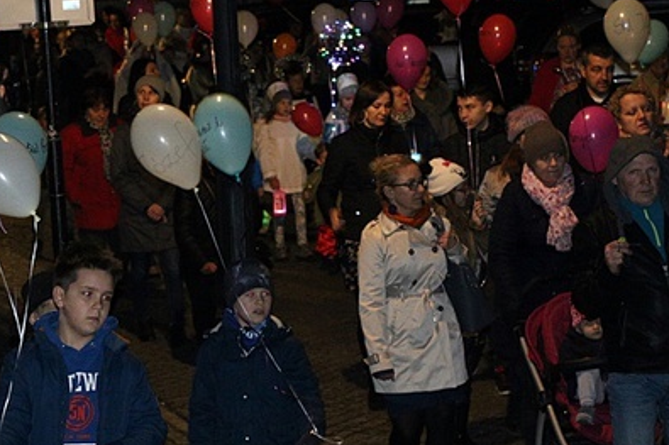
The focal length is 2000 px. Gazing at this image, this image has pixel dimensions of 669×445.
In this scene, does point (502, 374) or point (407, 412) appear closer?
point (407, 412)

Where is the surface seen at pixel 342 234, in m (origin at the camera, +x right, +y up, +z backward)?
(0.05, -0.08, -12.71)

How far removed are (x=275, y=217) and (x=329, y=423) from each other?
6.67m

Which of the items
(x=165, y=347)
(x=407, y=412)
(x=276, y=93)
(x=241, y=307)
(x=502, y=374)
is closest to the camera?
(x=241, y=307)

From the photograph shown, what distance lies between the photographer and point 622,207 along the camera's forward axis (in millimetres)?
8121

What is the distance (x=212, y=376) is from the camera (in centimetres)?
789

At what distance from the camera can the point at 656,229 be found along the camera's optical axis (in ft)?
26.6

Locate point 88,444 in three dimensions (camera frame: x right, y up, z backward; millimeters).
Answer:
(-800, -723, -6480)

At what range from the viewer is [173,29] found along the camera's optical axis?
2495 cm

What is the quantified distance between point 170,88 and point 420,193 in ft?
34.4

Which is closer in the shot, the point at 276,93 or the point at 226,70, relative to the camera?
the point at 226,70

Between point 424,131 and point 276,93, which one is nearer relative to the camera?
point 424,131

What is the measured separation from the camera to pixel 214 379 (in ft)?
25.9

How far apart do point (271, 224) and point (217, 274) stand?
5.38 m

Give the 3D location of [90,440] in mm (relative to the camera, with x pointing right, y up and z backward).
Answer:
(-794, -711, -6477)

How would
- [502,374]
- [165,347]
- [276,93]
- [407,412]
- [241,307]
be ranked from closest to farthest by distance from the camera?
1. [241,307]
2. [407,412]
3. [502,374]
4. [165,347]
5. [276,93]

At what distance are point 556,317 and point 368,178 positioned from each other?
3.63 meters

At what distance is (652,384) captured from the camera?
8.15m

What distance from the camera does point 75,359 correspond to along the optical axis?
21.3ft

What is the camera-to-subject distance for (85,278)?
21.0 ft

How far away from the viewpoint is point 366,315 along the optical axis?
936 cm

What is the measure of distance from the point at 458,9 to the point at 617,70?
3.78m

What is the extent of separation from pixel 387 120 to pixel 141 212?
235 cm
